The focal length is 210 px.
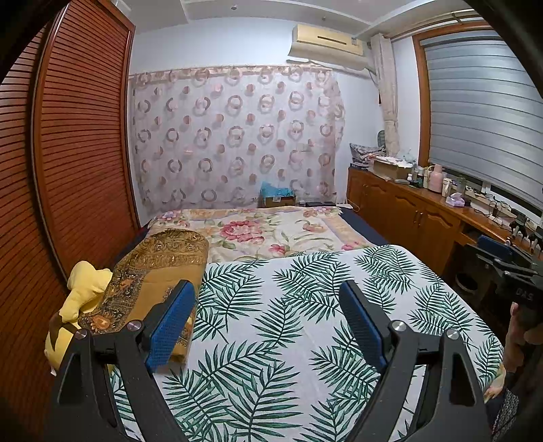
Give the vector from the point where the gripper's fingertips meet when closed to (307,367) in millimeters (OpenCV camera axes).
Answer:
(53, 141, 90)

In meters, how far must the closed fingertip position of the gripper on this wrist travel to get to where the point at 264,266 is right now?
0.294

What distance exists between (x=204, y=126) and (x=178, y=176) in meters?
0.527

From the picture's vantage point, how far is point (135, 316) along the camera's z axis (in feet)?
0.761

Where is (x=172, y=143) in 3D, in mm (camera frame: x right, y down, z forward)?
(-865, -787, 1701)

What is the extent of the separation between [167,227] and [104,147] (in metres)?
0.578

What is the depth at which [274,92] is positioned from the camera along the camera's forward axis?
5.453 feet

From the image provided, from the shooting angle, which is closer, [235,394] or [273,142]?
[235,394]

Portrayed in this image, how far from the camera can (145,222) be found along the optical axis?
6.299ft

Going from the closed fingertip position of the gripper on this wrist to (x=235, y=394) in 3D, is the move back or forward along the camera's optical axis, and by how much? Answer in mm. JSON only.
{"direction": "forward", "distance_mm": 55}

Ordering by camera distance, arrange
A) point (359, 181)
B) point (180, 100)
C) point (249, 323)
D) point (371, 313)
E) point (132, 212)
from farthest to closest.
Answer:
point (359, 181)
point (180, 100)
point (132, 212)
point (249, 323)
point (371, 313)

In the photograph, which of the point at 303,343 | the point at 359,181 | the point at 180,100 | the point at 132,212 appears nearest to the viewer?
the point at 303,343

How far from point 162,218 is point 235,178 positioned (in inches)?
35.22

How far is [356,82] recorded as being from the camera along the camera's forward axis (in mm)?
1676

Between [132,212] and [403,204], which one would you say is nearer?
[132,212]

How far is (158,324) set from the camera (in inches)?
2.93

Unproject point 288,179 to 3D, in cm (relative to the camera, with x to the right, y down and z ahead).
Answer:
(22.1, -47.5, 200.2)

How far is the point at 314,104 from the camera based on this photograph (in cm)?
174.7

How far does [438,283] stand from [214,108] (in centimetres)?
197.4

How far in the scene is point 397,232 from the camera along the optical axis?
1.418 meters

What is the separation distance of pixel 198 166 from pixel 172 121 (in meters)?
0.512

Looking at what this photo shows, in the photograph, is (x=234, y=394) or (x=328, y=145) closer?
(x=234, y=394)

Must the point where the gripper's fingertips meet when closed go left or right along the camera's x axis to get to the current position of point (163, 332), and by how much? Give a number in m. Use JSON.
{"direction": "left", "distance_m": 0.044}

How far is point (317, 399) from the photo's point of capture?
0.579 ft

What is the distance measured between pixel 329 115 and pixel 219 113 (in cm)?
107.0

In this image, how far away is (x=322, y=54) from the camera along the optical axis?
1.455m

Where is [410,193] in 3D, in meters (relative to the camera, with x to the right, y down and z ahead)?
(1.068, -0.253, 1.259)
